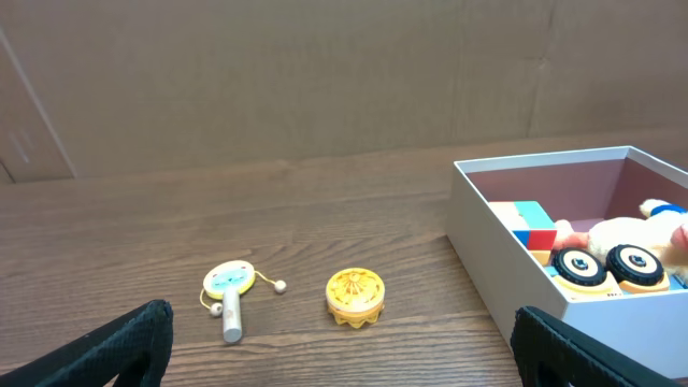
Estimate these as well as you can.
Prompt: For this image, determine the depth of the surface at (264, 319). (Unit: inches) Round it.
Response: It's about 12 inches away.

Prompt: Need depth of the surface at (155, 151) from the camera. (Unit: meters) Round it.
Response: Maybe 0.60 meters.

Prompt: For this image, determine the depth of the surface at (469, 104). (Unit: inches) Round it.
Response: The surface at (469, 104) sits about 23 inches away.

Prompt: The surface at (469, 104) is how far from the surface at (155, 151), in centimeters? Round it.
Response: 54 centimeters

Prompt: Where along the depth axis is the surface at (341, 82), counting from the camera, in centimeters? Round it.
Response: Maybe 56 centimeters.

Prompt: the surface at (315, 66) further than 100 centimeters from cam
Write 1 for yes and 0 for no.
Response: 0

